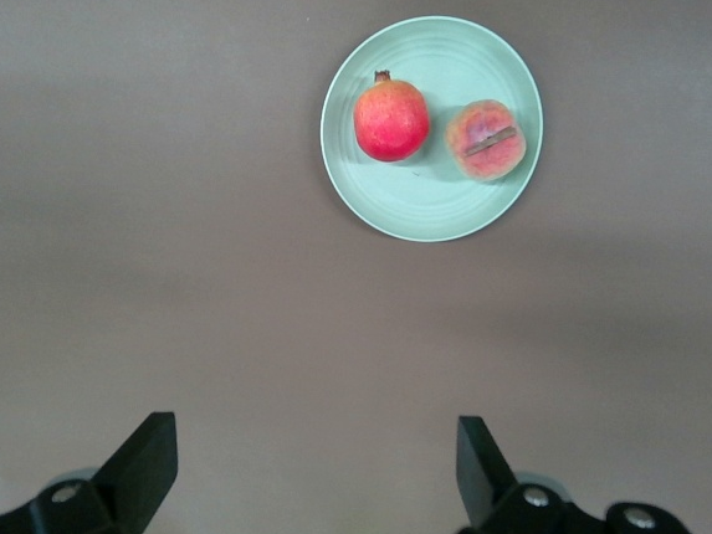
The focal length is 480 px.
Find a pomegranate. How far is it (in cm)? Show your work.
Pixel: (392, 116)
Edges: (368, 154), (413, 86)
Apparent span = sqrt((413 - 368)^2 + (154 - 86)^2) = 82 px
Real span ≈ 7.7 cm
Distance = focal length * real span / apparent span = 480 * 7.7 / 82 = 45.1 cm
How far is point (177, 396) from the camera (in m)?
0.63
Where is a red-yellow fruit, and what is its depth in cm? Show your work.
Pixel: (486, 140)
Edges: (465, 106), (505, 173)
Apparent span = sqrt((505 - 465)^2 + (173 - 106)^2) = 78 px
Real span ≈ 7.6 cm
Distance = focal length * real span / apparent span = 480 * 7.6 / 78 = 46.8 cm
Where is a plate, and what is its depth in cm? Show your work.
Pixel: (416, 199)
Edges: (431, 16), (431, 241)
Apparent span = 241 - 16 = 225 px
Real span ≈ 22.8 cm
Distance = focal length * real span / apparent span = 480 * 22.8 / 225 = 48.6 cm
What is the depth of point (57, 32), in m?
0.53
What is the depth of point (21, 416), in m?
0.66
